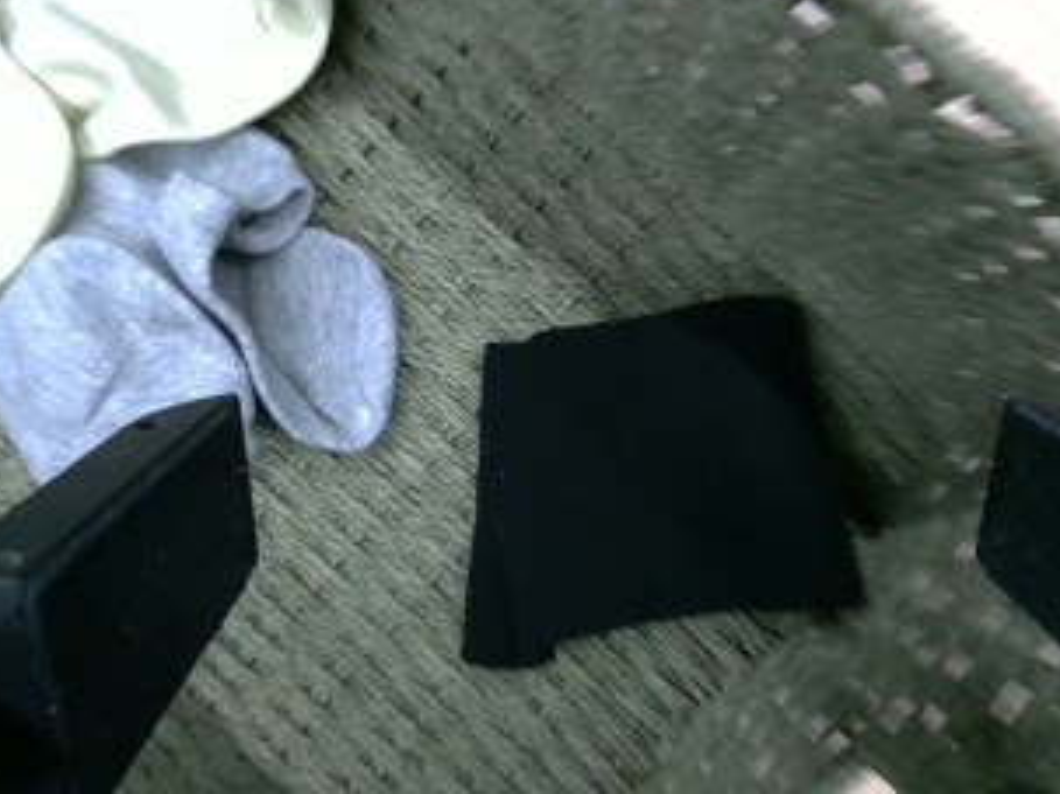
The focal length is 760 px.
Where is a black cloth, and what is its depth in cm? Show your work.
Pixel: (662, 505)
Endpoints: (475, 510), (823, 446)
Size in pixels = sqrt((823 - 475)^2 + (510 - 446)^2) = 354 px
Physical size ≈ 9.5 cm
Depth = focal length * physical size / size in pixels = 760 * 9.5 / 354 = 20.4 cm
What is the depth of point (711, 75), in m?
0.159
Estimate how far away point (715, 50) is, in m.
0.151
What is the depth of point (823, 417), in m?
0.222
